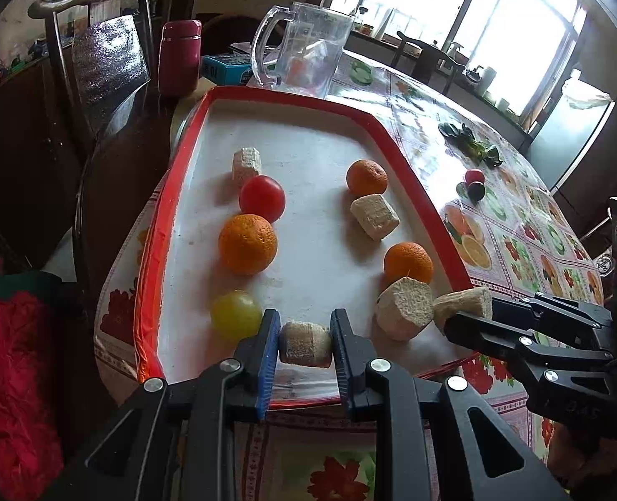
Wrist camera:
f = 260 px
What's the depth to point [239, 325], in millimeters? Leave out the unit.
111
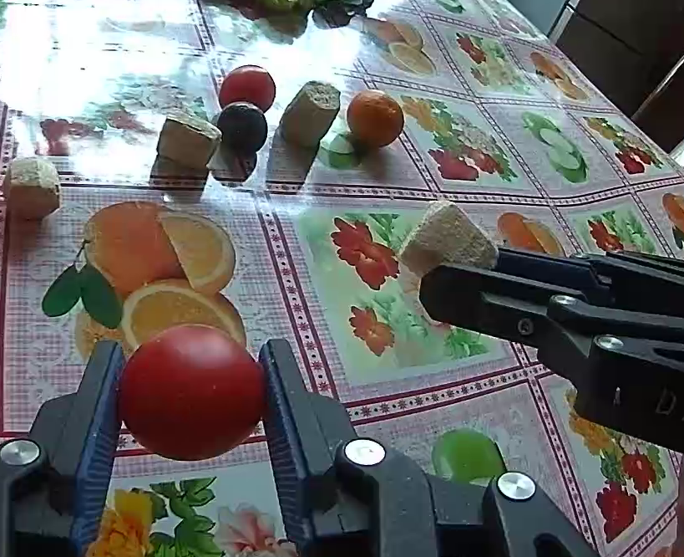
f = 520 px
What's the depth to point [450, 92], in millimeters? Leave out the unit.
424
